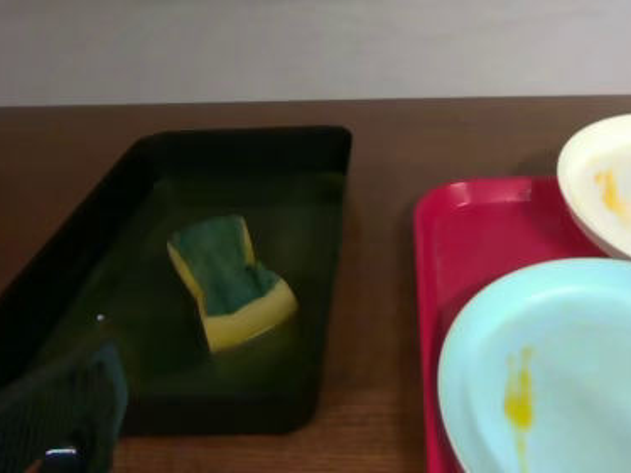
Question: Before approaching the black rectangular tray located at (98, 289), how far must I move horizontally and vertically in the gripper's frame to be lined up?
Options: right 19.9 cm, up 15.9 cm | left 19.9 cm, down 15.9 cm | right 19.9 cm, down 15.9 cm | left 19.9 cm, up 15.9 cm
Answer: left 19.9 cm, down 15.9 cm

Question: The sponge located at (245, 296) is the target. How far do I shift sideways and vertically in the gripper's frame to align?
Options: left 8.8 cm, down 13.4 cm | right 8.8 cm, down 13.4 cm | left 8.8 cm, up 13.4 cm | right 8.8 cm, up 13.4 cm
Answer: left 8.8 cm, down 13.4 cm

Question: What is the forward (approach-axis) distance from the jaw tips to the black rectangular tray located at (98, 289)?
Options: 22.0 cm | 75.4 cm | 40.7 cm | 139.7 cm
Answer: 22.0 cm

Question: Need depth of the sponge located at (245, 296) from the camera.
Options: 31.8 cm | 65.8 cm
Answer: 31.8 cm

